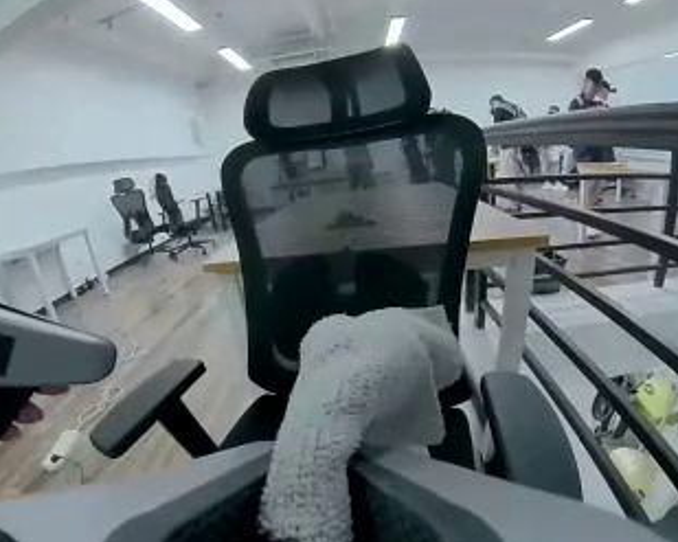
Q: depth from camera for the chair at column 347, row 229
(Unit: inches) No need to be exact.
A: About 24 in
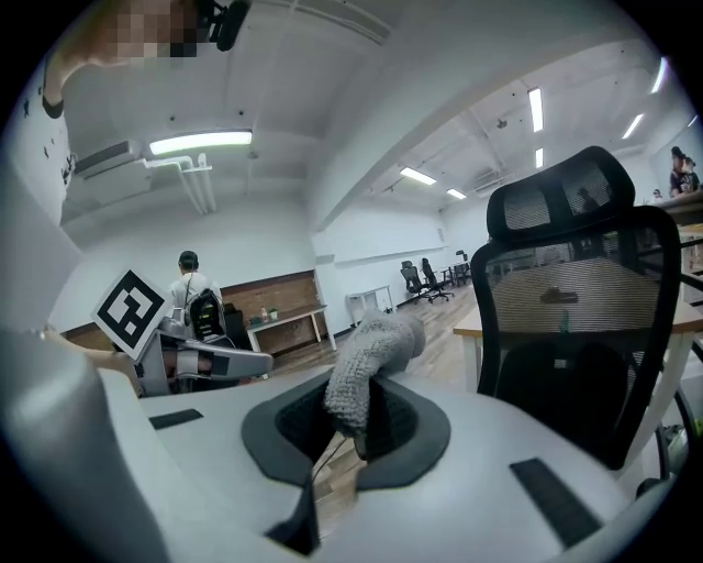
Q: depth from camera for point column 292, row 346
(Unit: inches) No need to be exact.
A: About 112 in
